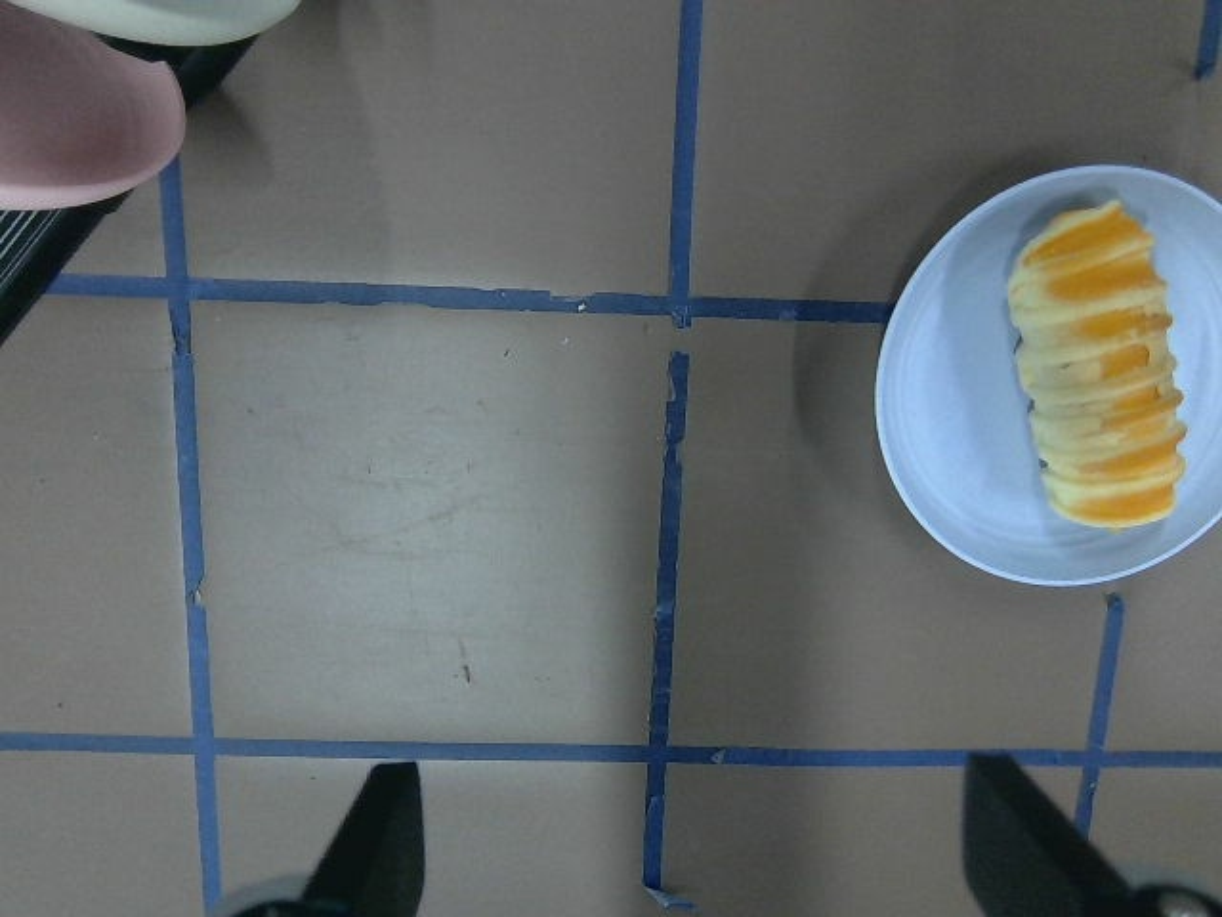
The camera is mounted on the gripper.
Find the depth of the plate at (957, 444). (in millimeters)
445 mm
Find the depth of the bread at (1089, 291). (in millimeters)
391 mm
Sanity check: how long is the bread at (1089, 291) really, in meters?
0.149 m
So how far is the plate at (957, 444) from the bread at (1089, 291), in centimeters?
9.4 cm
